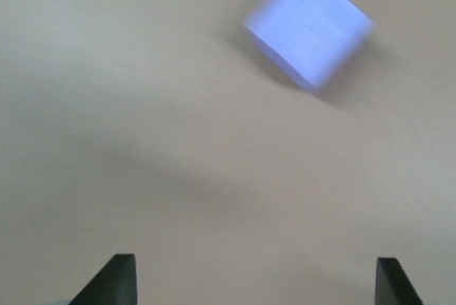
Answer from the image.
[INFO] the light blue block left or right of hand: right
[INFO] forward gap from the fingertips along the gripper's pointing direction to the light blue block: 12.6cm
